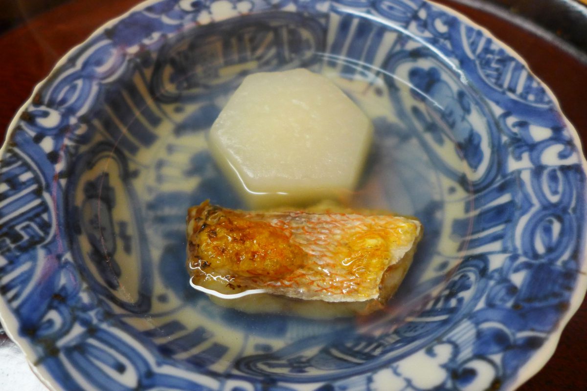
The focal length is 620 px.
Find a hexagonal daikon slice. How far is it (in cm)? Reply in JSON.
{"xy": [291, 139], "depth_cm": 20.4}
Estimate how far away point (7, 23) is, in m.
0.243
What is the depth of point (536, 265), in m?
0.168
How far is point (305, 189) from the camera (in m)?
0.201
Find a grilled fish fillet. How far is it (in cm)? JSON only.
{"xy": [301, 253], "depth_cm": 18.4}
